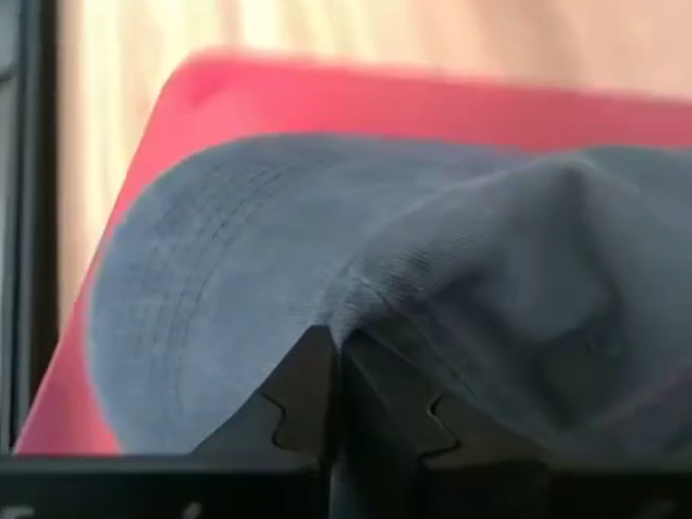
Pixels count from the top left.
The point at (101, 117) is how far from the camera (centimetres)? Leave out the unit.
30.6
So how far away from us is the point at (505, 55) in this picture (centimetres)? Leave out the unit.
23.7
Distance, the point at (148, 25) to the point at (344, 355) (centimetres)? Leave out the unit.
29.8
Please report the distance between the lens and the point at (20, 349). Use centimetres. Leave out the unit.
26.2
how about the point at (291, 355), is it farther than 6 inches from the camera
no
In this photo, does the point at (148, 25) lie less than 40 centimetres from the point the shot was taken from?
yes
